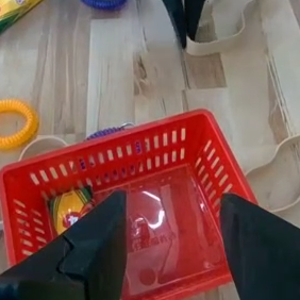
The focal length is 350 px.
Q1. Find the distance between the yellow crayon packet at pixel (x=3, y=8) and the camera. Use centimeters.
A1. 36.1 centimeters

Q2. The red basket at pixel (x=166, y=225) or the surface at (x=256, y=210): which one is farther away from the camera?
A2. the red basket at pixel (x=166, y=225)

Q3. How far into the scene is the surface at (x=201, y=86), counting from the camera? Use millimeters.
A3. 329 millimeters

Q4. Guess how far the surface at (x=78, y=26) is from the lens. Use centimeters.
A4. 37.1 centimeters

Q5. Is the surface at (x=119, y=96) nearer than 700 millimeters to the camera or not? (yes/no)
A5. yes

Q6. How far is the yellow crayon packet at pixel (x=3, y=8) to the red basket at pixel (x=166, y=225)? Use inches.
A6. 11.2 inches

